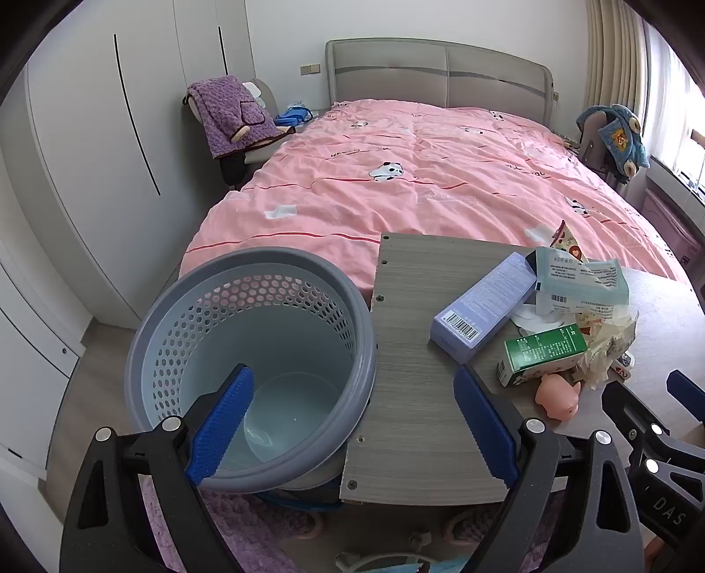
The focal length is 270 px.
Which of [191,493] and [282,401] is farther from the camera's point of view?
[282,401]

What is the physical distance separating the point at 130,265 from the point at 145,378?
110.6cm

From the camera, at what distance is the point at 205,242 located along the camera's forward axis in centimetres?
56.3

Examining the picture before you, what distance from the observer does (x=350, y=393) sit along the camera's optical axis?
18.9 centimetres

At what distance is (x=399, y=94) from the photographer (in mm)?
1613

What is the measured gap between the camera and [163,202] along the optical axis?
1089 mm

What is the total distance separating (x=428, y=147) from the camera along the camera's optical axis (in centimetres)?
83.9

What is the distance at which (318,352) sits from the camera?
0.404 metres

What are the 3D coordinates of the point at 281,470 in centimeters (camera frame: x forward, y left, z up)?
(15.3, 4.9, -11.4)

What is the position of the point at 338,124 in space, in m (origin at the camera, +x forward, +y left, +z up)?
(1.178, 0.078, 0.907)

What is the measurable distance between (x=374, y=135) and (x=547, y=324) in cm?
97.7

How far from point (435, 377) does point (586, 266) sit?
0.188 m

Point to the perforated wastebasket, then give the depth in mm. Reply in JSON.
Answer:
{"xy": [246, 335], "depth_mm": 383}

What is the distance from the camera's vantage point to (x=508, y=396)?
0.661ft

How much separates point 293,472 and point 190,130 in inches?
68.68

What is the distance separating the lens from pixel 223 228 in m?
0.569

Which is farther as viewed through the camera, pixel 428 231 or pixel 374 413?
pixel 428 231

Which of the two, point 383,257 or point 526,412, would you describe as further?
point 383,257
